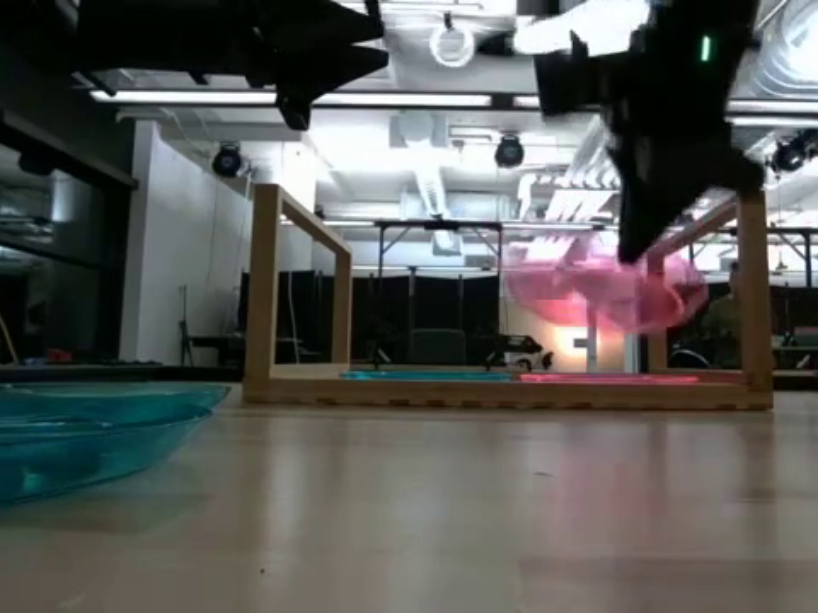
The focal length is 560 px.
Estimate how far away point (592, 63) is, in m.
0.284
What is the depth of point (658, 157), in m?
0.254
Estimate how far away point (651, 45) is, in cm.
29.4
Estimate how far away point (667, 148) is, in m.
0.253
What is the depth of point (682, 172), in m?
0.256
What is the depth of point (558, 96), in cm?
29.3
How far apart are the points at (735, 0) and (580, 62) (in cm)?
8.2
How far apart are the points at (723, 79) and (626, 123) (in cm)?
6.3
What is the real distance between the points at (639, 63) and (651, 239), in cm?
11.0
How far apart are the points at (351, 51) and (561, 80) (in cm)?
21.7
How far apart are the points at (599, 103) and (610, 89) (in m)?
0.009
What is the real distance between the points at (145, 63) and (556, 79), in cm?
31.3
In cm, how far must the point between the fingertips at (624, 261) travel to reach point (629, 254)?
1.0
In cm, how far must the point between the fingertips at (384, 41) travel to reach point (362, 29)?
2.6
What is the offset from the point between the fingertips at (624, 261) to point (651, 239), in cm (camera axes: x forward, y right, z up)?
-2.0, 1.2, 1.3
